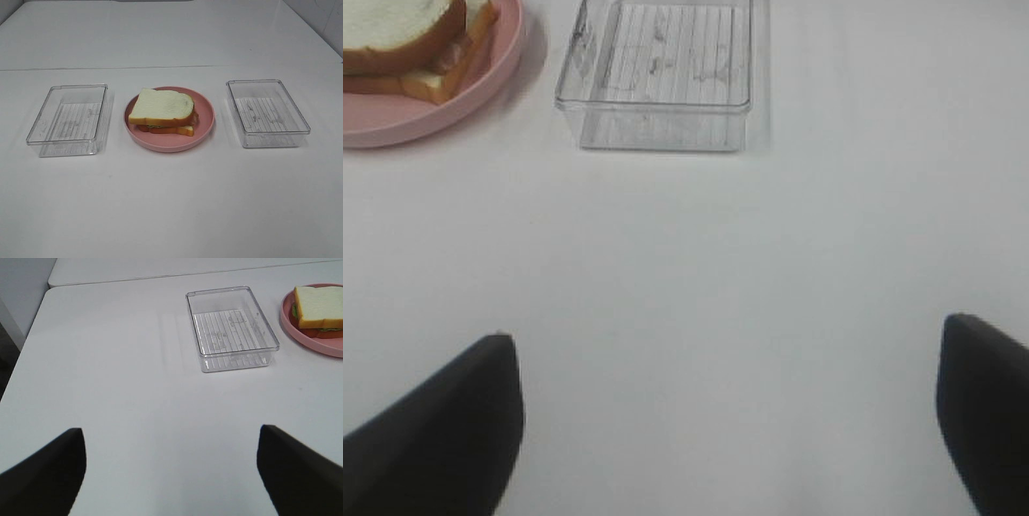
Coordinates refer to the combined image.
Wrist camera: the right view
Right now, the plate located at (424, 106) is 44.5 cm from the gripper tips.
